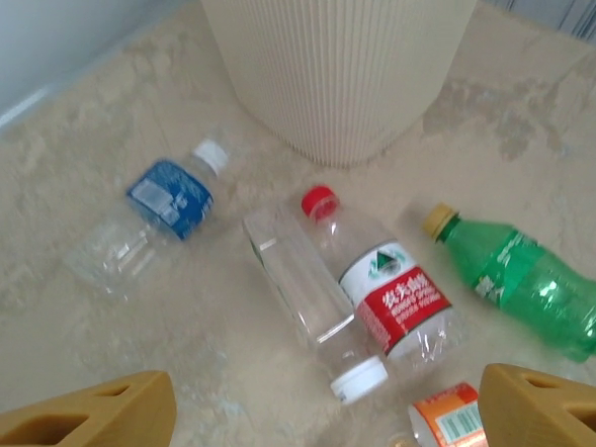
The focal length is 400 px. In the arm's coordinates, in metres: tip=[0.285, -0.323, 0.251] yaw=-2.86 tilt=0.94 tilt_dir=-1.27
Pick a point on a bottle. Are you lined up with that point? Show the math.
Bottle: at (570, 308)
Spot straight below the gripper: (328, 427)
Error right in the image: about 0.177 m
Error up in the image: about 0.077 m
Image right, in the arm's axes = (cos(yaw), sin(yaw)) = (cos(-2.86), sin(-2.86)) = (-0.961, -0.278)
Image up, in the arm's axes = (-sin(yaw), cos(yaw)) = (0.278, -0.961)
Move = error right * image right + error up * image up = 0.177 * (-0.961, -0.278) + 0.077 * (0.278, -0.961) = (-0.149, -0.123) m
Target = tip + move = (0.285, -0.323) + (-0.149, -0.123) = (0.136, -0.446) m
Length of the move = sqrt((-0.149)^2 + (-0.123)^2) = 0.193 m
Lined up (within 0.02 m)? 0.193 >= 0.02, so no
